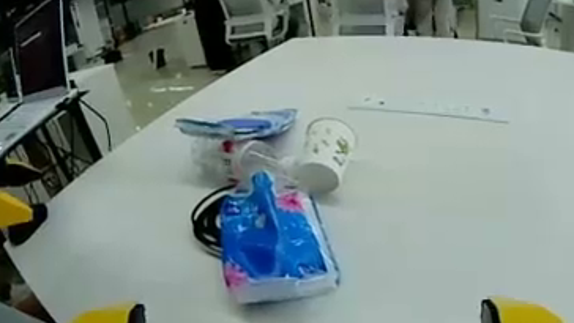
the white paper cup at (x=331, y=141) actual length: 4 inches
